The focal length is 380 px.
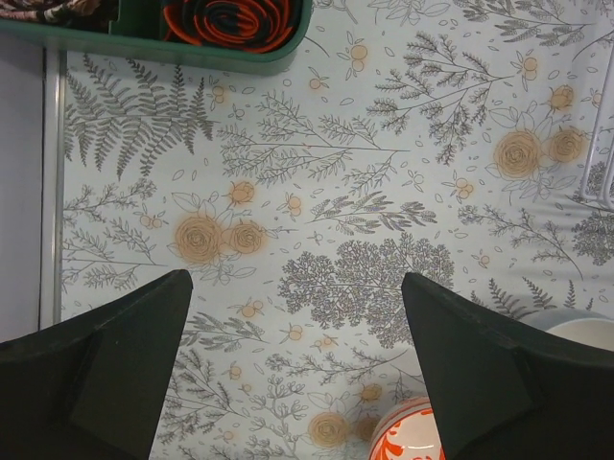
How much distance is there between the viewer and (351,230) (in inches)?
12.83

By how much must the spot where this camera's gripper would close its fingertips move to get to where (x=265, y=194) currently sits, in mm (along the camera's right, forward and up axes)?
(-28, 171, 51)

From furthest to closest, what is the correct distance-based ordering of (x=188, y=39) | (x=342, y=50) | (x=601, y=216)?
(x=601, y=216) → (x=342, y=50) → (x=188, y=39)

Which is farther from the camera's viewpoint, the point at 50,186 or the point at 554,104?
the point at 50,186

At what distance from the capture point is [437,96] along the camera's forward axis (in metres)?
0.305

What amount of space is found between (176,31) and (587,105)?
12.76 inches

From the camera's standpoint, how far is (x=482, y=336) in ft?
0.281

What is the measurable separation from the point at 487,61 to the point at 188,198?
0.887ft

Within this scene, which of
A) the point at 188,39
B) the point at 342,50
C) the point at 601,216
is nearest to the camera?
the point at 188,39

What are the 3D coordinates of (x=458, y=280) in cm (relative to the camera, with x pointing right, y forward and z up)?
(14.1, 33.4, -4.2)

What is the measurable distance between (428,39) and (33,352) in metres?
0.326

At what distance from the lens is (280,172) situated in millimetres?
317

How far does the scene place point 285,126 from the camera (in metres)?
0.310

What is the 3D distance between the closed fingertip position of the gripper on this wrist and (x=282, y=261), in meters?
0.182

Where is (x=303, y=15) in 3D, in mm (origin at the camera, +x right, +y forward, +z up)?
(2, 216, 126)

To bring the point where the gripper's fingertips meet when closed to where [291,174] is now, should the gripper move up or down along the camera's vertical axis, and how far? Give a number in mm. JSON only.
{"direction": "up", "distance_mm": 67}

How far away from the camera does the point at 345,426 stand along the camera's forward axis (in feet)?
1.187

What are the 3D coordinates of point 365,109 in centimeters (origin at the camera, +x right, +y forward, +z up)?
(5.4, 30.7, 10.1)

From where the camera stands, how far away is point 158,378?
0.383ft

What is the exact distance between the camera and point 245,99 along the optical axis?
306 millimetres

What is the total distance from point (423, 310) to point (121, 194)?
0.923 ft

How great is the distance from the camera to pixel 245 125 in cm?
30.9

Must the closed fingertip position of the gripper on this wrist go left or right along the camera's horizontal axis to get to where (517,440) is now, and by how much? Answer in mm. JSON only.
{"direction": "right", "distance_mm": 44}

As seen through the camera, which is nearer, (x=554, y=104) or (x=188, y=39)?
(x=188, y=39)

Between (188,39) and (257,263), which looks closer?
(188,39)

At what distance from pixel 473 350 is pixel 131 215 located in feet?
0.992

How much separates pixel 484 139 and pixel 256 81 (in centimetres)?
19.4
